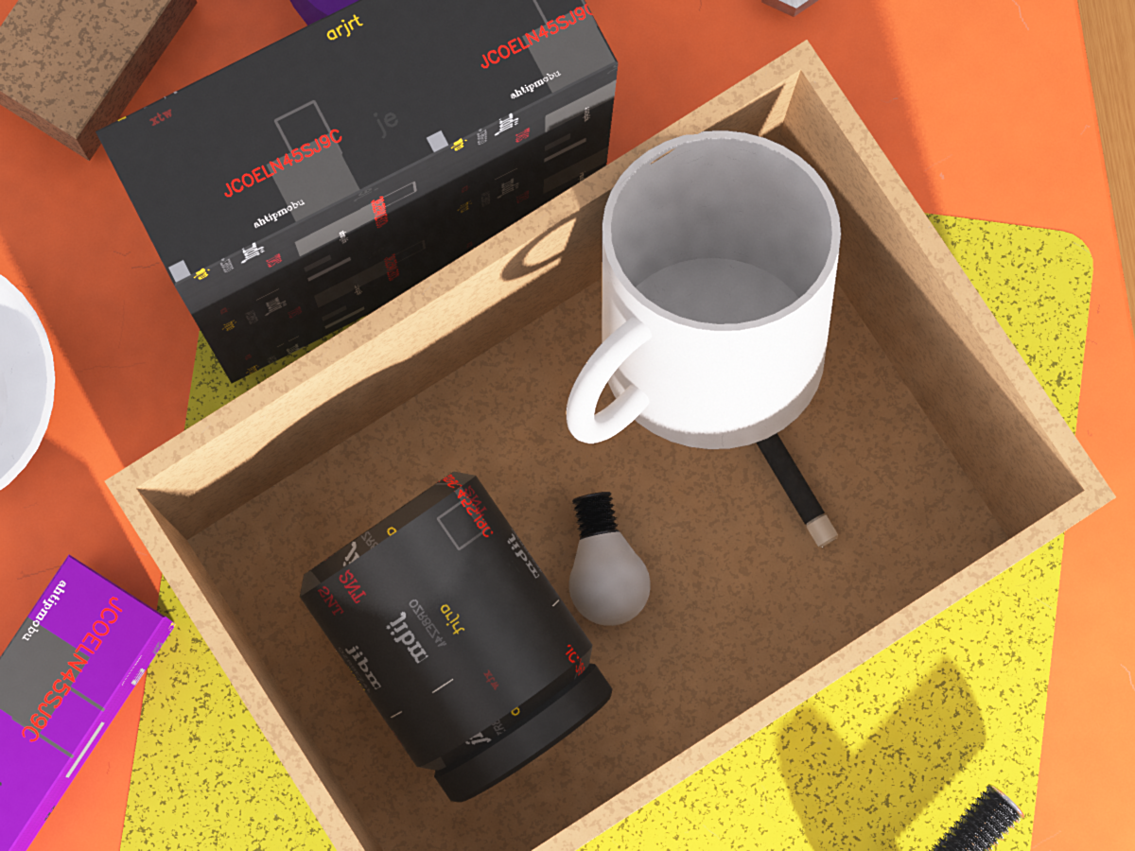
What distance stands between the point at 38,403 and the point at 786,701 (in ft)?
1.147

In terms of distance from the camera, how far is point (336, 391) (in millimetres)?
1152

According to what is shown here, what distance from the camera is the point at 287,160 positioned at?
3.503ft

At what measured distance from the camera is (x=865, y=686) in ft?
4.113

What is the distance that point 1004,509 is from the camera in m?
1.235

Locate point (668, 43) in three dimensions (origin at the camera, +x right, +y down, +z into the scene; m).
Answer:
(0.042, -0.161, 1.293)

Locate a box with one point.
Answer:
[360,160]

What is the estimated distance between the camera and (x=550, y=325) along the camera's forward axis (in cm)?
127.1

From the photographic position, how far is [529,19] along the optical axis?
3.532ft

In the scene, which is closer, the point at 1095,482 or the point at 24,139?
the point at 1095,482

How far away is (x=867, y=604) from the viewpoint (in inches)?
49.44

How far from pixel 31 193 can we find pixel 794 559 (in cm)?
35.2

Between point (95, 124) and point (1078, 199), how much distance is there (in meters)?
0.410

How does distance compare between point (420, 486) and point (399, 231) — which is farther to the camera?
point (420, 486)

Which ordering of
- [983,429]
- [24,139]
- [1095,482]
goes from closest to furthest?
1. [1095,482]
2. [983,429]
3. [24,139]

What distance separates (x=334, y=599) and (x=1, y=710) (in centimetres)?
16.3

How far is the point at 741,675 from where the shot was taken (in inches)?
49.24

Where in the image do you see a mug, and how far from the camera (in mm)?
(715, 265), 1182 mm

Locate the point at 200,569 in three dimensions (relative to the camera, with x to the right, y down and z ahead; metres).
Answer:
(-0.144, 0.057, 1.207)
